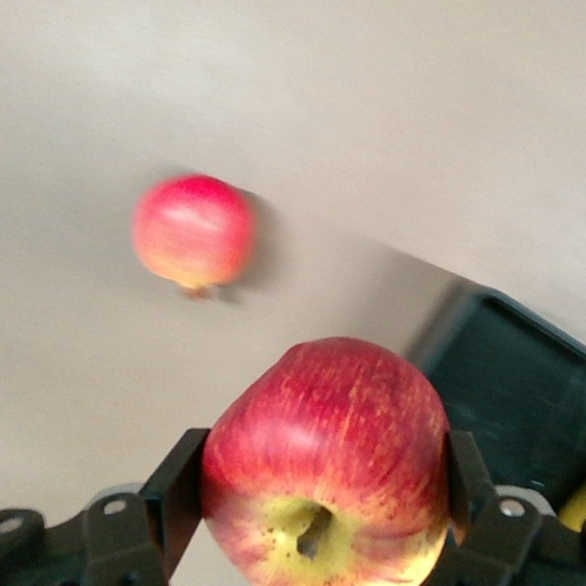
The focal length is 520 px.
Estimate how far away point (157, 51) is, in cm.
37.8
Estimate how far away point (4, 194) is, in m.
0.402
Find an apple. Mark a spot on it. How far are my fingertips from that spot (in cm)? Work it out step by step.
Where the fingertips would meet: pixel (327, 467), depth ≈ 16.4 cm
Apple: pixel (324, 480), depth ≈ 11.6 cm
Forward = object depth - fingertip depth = 11.6 - 16.4 = -4.8 cm
Right of the fingertips ≈ 0.2 cm
Down from the fingertips ≈ -1.5 cm
Straight-line distance = sqrt(forward^2 + right^2 + down^2) = sqrt((-4.8)^2 + 0.2^2 + (-1.5)^2) = 5.0 cm
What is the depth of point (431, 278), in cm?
39.3
